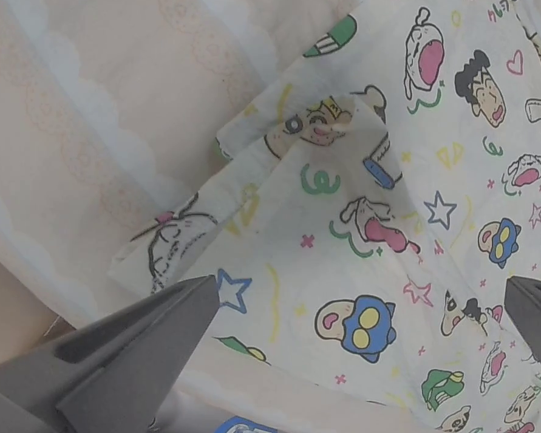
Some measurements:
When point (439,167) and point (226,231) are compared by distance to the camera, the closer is point (226,231).
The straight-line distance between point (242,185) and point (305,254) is 0.050 metres.
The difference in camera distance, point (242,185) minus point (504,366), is -0.122 metres.
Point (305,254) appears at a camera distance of 0.169 metres.
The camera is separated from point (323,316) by 0.183 metres.
